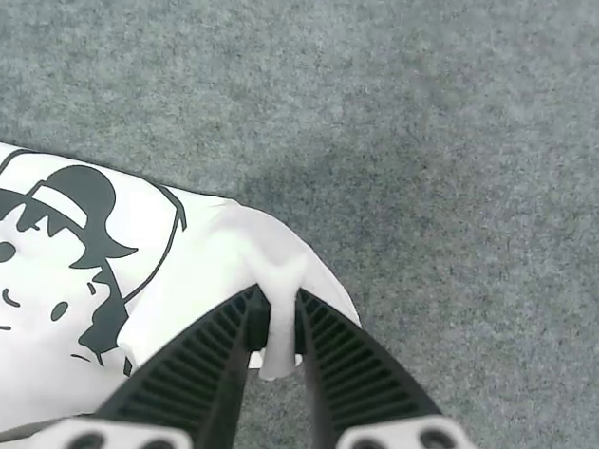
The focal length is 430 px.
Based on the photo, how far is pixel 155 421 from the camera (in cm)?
8.0

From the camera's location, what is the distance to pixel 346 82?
0.283 metres

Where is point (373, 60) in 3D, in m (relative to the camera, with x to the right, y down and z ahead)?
(0.050, -0.110, 0.287)

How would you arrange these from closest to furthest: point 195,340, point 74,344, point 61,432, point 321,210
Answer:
point 61,432 → point 195,340 → point 74,344 → point 321,210

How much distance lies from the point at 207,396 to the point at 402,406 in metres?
0.039

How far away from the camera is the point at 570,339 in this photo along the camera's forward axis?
0.301 meters

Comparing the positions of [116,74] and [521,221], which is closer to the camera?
[116,74]

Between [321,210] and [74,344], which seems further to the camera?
[321,210]

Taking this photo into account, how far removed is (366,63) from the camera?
0.286 metres

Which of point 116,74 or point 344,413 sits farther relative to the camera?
point 116,74

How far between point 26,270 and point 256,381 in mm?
141

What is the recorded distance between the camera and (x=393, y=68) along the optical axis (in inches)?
11.39

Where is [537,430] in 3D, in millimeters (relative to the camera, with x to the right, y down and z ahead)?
(164, 141, 291)

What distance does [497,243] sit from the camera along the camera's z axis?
0.296 meters

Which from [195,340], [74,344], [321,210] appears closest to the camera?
[195,340]

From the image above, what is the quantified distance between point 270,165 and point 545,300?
21.4 centimetres

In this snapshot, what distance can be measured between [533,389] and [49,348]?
0.304m

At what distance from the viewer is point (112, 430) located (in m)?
0.072

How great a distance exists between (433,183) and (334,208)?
0.072 metres

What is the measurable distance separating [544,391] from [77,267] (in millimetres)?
310

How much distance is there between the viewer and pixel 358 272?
275mm

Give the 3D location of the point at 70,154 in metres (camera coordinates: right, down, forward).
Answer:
(-0.130, -0.040, 0.247)

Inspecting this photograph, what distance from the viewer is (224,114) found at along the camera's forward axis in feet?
0.871
